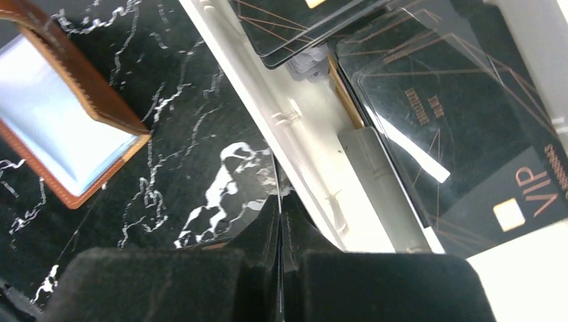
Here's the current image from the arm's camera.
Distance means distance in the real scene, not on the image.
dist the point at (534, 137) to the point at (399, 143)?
approx. 2.0 inches

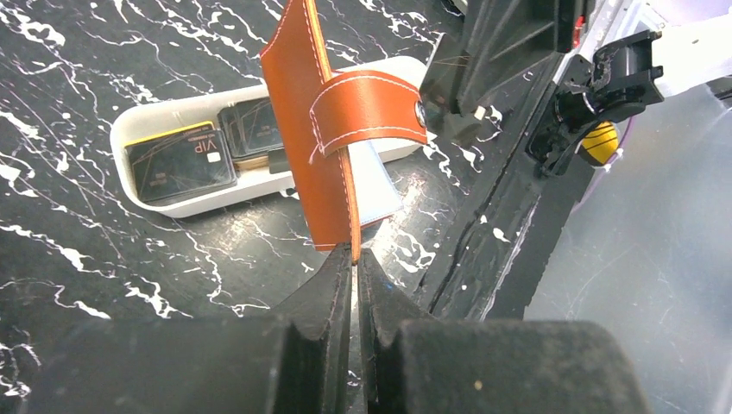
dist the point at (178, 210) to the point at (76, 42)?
approx. 9.6 inches

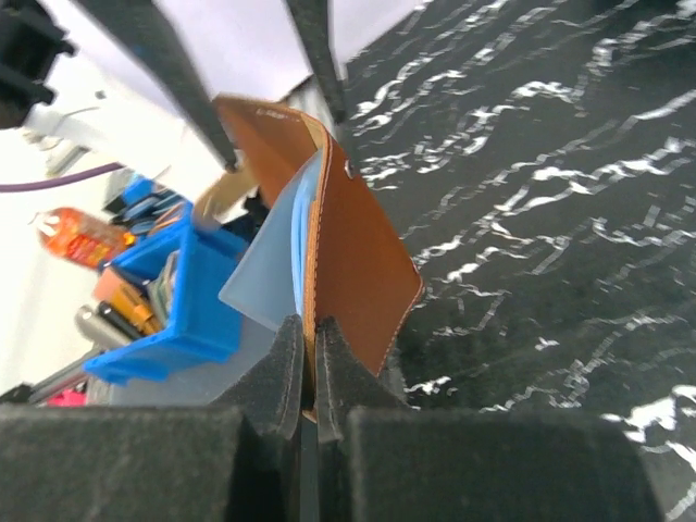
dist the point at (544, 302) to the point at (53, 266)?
approx. 90.4 inches

